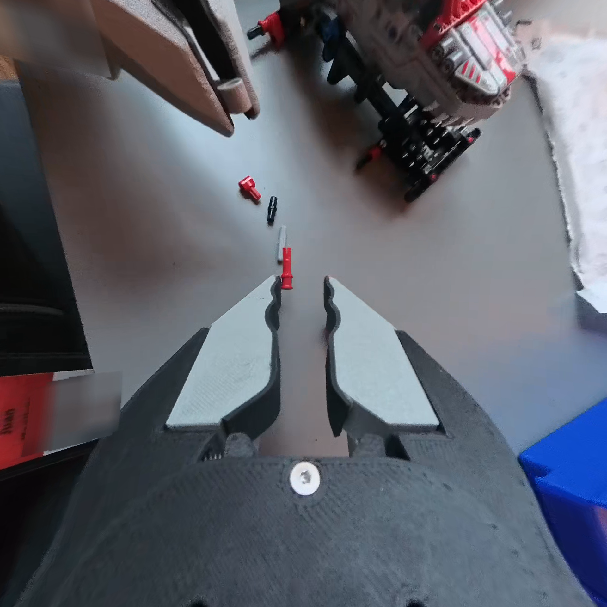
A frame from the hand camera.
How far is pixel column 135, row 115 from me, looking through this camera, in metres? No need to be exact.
0.16
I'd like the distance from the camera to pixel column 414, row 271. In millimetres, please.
187
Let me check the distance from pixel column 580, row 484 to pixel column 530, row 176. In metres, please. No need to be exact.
0.23
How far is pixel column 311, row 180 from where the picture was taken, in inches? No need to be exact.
7
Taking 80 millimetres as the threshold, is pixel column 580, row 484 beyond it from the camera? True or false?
True
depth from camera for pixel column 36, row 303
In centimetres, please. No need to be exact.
19
